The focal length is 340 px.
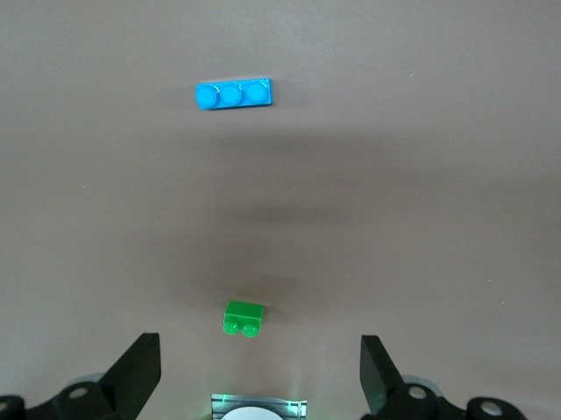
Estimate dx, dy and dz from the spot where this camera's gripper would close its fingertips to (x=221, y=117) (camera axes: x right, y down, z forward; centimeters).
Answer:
(-7.8, -19.9, 31.8)

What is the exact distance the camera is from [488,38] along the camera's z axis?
43.3 cm

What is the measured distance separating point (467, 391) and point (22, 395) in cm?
91.4

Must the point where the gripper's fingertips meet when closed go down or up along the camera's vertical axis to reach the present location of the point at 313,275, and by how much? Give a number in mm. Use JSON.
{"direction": "down", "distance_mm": 42}

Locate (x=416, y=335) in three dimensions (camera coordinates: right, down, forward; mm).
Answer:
(243, 222, 615)

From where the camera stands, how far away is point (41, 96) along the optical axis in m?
0.480

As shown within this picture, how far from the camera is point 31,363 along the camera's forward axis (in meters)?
0.677

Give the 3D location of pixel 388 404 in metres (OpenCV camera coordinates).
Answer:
(0.032, 0.058, 0.103)

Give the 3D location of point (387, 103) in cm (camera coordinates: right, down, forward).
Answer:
(14.3, -15.2, 46.8)

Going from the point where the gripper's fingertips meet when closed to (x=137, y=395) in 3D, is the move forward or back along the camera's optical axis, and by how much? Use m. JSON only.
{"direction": "back", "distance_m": 0.035}

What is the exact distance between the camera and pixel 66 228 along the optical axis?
558 millimetres

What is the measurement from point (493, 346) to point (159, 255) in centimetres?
62.2

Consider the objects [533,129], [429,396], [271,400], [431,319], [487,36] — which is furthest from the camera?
[271,400]

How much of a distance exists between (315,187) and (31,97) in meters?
0.429

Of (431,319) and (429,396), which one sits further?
(431,319)

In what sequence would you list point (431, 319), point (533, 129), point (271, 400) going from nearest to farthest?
1. point (533, 129)
2. point (431, 319)
3. point (271, 400)

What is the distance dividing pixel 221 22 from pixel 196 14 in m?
0.033

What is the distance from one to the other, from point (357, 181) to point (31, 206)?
521 millimetres

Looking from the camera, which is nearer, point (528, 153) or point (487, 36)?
point (487, 36)

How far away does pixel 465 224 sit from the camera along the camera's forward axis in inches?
20.87

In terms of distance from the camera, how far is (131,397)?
0.124 metres

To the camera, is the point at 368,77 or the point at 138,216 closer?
the point at 368,77

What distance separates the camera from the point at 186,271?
1.906ft

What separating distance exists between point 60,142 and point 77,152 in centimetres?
2.8

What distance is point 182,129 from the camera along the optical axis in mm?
491

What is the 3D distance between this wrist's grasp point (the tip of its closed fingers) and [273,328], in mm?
480

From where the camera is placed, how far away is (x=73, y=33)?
44.8 cm
